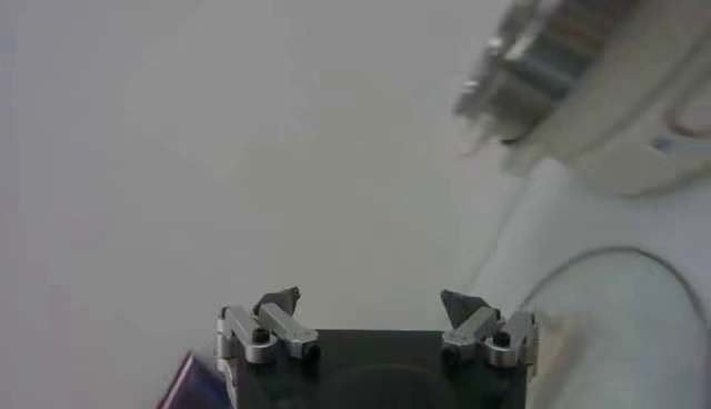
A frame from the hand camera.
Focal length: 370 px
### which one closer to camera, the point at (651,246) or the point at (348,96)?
The point at (651,246).

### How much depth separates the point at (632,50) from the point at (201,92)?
0.485 m.

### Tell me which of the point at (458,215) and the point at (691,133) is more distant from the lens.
The point at (458,215).

